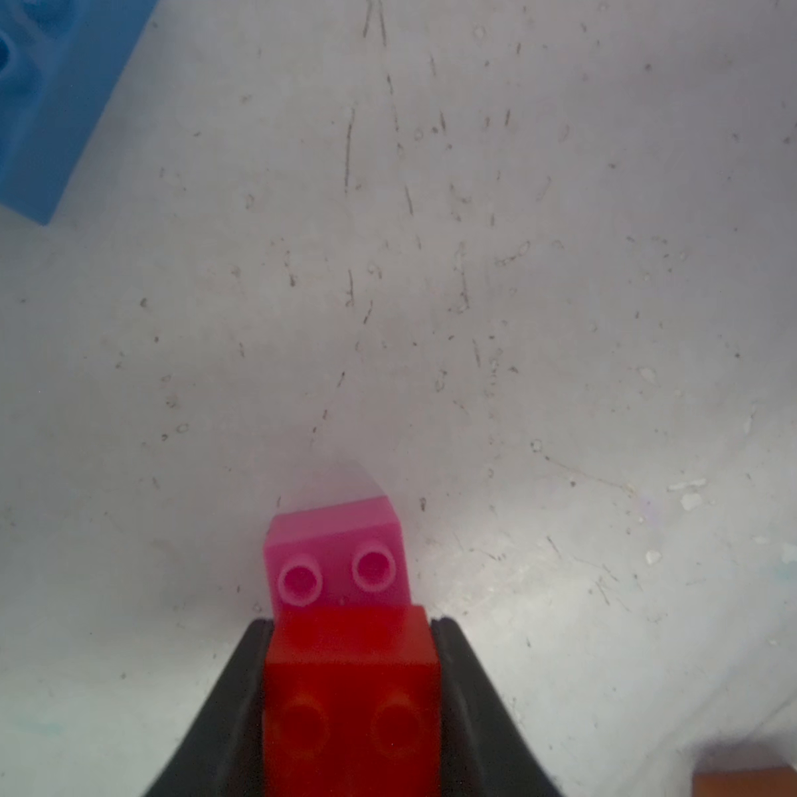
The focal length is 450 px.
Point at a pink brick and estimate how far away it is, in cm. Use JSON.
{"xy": [333, 549], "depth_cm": 10.0}
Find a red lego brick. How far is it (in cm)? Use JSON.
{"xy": [350, 665], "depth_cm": 7.9}
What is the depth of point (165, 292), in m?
0.113
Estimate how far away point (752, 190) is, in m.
0.122
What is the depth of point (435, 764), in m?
0.078
